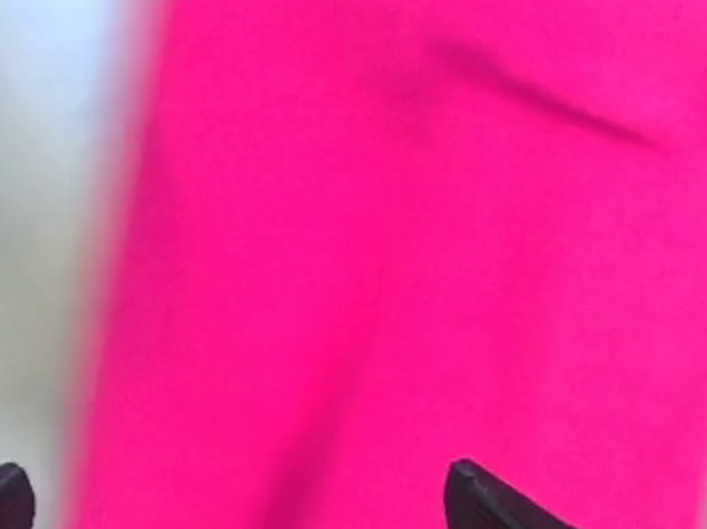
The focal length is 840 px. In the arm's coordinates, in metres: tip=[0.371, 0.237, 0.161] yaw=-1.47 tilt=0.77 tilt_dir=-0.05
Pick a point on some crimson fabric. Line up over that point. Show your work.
Crimson fabric: pixel (444, 208)
Where the gripper would land: (188, 381)
Gap right in the image ≈ 0.089 m
Gap up in the image ≈ 0.058 m
Image right, in the arm's axes = (cos(yaw), sin(yaw)) = (cos(-1.47), sin(-1.47)) = (0.101, -0.995)
Image up, in the arm's axes = (-sin(yaw), cos(yaw)) = (0.995, 0.101)
Move = gap right × image right + gap up × image up = 0.089 × (0.101, -0.995) + 0.058 × (0.995, 0.101) = (0.067, -0.083) m
New position = tip + move = (0.371, 0.237) + (0.067, -0.083) = (0.438, 0.154) m
Length of the move = √(0.067² + (-0.083)²) = 0.107 m
Lined up before the move (within 0.02 m)? 0.107 ≥ 0.02, so no
